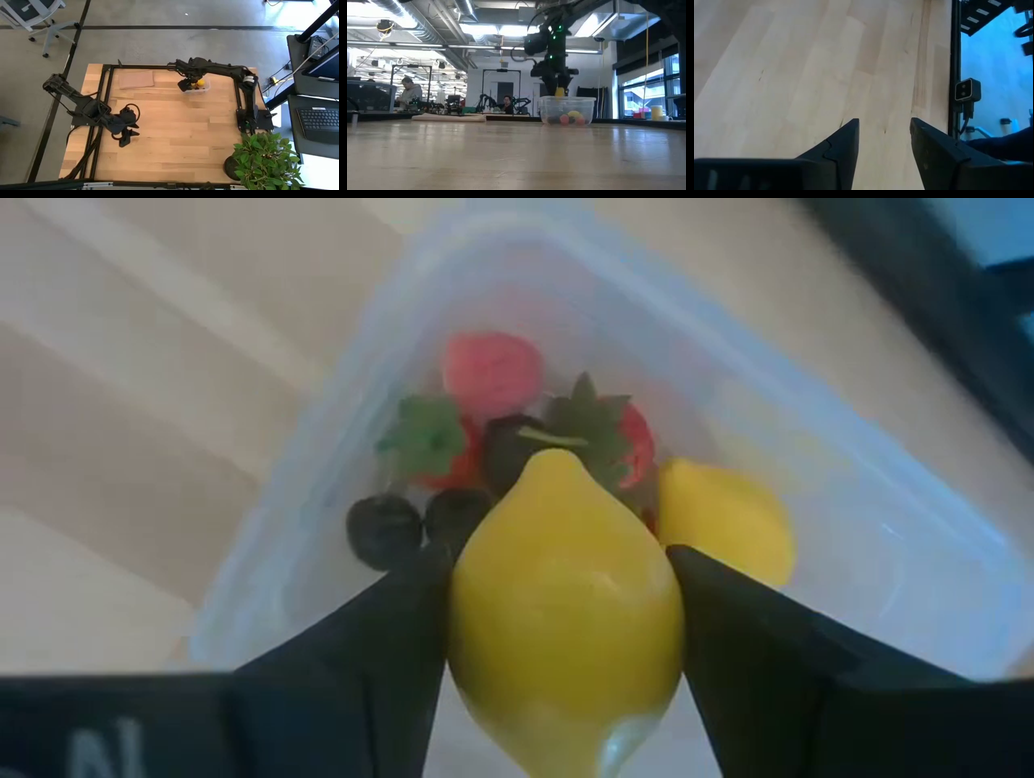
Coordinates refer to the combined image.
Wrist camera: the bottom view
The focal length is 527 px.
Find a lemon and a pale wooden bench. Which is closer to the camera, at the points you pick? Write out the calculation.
Lemon: at (564, 607), depth: about 8.4 cm
Pale wooden bench: at (132, 375), depth: about 16.2 cm
Comparison: 8.4 < 16.2
Closer: lemon
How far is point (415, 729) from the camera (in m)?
0.077
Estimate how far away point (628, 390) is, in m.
0.189
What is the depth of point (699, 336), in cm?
19.0
